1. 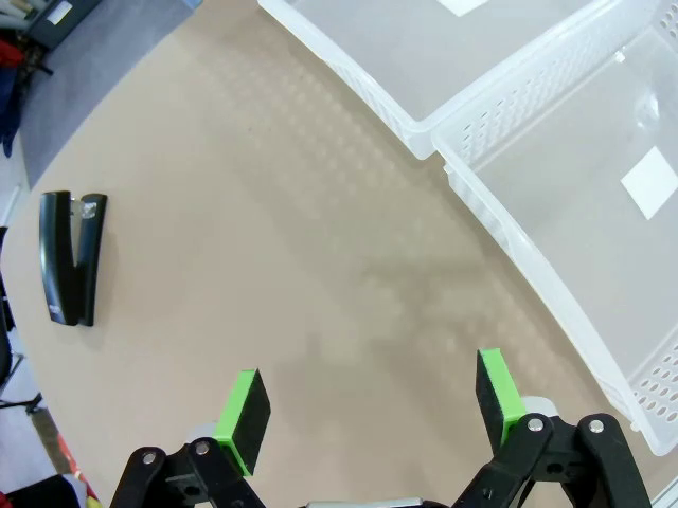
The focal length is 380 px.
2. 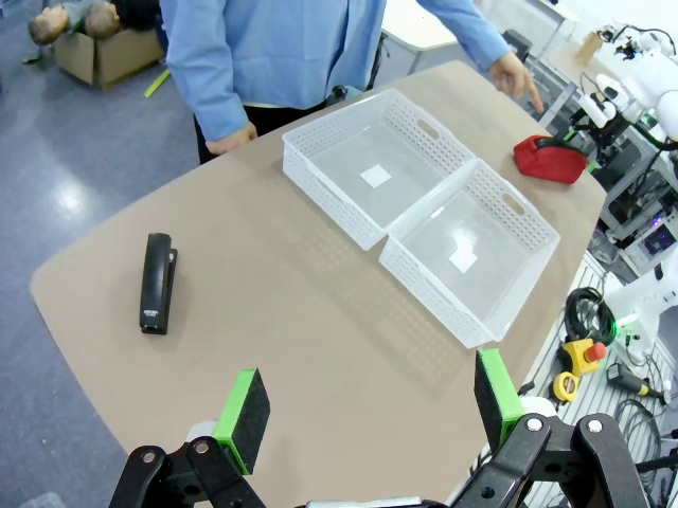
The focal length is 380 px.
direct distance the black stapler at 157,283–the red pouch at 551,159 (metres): 0.825
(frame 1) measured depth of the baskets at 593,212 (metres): 0.218
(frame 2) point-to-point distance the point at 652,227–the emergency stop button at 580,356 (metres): 2.047
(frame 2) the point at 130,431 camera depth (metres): 0.366
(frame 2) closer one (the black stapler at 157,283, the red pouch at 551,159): black stapler
